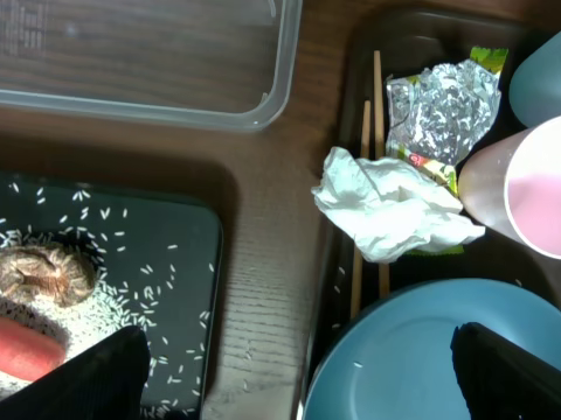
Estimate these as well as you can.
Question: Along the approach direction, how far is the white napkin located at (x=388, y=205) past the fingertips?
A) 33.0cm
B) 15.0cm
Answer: B) 15.0cm

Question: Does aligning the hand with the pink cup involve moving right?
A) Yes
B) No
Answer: A) Yes

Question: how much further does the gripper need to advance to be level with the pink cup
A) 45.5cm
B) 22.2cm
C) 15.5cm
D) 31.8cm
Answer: C) 15.5cm

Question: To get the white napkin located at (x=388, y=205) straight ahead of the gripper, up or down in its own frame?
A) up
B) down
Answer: B) down

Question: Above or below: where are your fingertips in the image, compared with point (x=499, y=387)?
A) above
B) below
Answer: A) above

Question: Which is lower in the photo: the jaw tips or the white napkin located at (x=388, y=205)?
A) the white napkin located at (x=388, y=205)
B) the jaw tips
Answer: B) the jaw tips

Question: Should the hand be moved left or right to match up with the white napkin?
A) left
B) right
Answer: B) right

